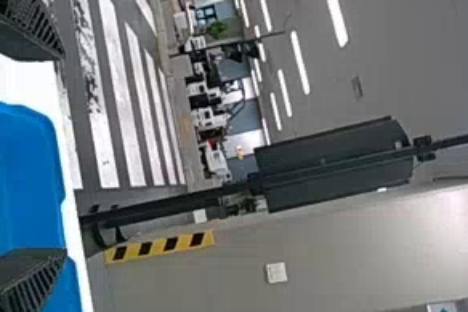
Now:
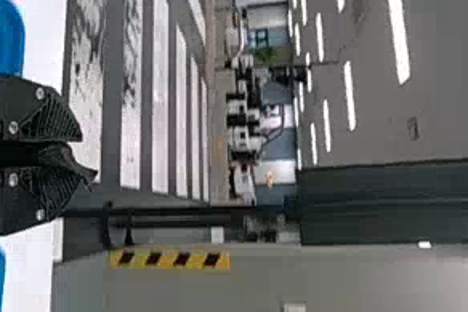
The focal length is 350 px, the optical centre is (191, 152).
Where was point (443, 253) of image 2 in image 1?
[389, 195]
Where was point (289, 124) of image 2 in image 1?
[250, 95]
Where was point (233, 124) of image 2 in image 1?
[196, 106]
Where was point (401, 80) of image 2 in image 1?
[341, 44]
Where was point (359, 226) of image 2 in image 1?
[312, 188]
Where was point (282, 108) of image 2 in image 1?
[241, 81]
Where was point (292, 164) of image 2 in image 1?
[259, 133]
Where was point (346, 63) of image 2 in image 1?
[293, 32]
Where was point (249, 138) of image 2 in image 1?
[213, 116]
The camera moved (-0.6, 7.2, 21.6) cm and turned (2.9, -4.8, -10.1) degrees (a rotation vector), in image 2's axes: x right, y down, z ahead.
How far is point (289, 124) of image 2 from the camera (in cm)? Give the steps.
In image 1: (250, 95)
Lens distortion: small
With the camera's turn undone = (250, 95) rotated by (-2.9, 4.8, 10.1) degrees = (288, 126)
Parallax in y = 126 - 124 = 2 px, too small to triangulate
Depth by eye ~ 1009.4 cm
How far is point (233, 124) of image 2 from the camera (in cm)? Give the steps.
In image 1: (196, 106)
Lens distortion: small
With the camera's turn undone = (196, 106) rotated by (-2.9, 4.8, 10.1) degrees = (232, 128)
Parallax in y = 128 - 124 = 4 px, too small to triangulate
Depth by eye ~ 932.7 cm
